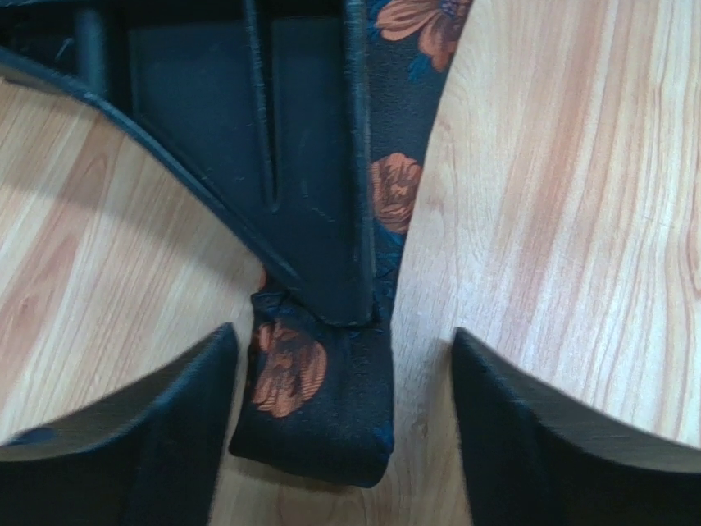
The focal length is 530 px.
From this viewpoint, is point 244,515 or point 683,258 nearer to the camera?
point 244,515

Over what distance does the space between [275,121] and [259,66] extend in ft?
0.04

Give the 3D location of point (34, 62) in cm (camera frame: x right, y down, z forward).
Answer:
(-6.8, -4.3, 11.5)

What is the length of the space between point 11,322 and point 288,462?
3.73 inches

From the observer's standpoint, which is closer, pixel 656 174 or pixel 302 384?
pixel 302 384

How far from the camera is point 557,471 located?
74 millimetres

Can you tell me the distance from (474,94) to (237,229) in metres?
0.10

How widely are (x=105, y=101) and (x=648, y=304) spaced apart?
0.16 m

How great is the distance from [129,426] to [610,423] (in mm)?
77

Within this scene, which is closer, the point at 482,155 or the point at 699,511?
the point at 699,511

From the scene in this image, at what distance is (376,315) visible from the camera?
13.0 cm

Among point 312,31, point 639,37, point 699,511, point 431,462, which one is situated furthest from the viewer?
point 639,37

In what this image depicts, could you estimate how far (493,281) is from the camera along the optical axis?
161 mm

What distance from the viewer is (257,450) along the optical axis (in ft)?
0.41

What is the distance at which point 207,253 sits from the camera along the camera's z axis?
162 millimetres

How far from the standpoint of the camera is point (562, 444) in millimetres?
75

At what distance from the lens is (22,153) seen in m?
0.17

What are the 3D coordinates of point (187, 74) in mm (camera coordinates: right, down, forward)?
(-38, -44, 124)

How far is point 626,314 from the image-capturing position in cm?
15.8

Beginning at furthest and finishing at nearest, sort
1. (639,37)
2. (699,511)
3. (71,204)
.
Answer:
(639,37) > (71,204) > (699,511)

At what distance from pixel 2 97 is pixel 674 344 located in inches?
8.96

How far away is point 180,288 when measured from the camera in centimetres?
15.8

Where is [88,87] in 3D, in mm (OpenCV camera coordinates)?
(-57, -38, 116)
